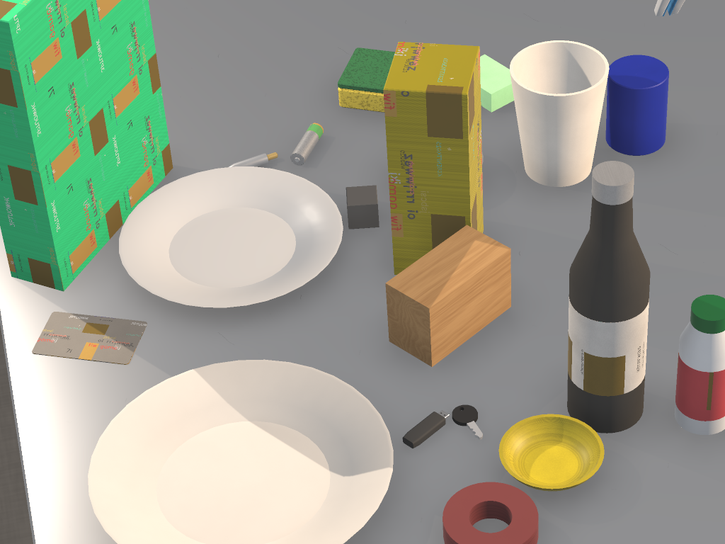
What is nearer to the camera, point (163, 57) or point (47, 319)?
point (47, 319)

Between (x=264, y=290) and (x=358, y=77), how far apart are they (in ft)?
0.994

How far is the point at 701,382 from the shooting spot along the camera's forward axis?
1464mm

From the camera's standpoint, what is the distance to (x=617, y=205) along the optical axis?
1.381m

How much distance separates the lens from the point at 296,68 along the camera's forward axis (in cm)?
192.1

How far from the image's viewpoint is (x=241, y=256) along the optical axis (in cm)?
169.1

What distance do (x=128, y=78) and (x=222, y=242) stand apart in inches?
6.53

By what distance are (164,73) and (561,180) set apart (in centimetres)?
43.6

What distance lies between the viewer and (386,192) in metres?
1.758

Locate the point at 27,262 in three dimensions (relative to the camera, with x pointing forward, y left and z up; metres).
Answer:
(1.671, 0.290, 0.008)

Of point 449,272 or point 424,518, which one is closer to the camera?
point 424,518

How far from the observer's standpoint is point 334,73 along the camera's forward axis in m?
1.911

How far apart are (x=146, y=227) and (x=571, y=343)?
1.437 ft

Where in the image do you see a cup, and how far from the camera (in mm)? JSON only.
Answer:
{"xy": [558, 118], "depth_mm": 1689}

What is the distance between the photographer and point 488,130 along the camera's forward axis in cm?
182.2

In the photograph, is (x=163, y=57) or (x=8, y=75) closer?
(x=8, y=75)

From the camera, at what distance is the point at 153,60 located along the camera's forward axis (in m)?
1.720

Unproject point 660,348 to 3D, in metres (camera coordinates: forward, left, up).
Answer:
(1.577, -0.244, -0.062)

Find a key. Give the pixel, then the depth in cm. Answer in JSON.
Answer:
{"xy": [467, 418], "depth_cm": 152.1}
